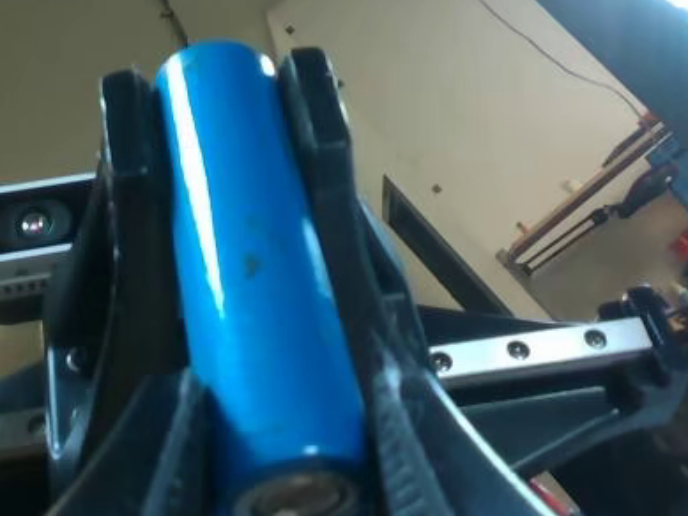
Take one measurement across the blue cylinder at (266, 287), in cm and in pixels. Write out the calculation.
Actual span ≈ 1.8 cm
Edge pixels: (183, 301), (327, 277)
Span in the image = √((327 − 183)² + (301 − 277)²) = 146 px
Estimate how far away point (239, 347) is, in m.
0.117
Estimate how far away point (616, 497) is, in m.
2.062
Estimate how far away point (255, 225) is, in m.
0.130
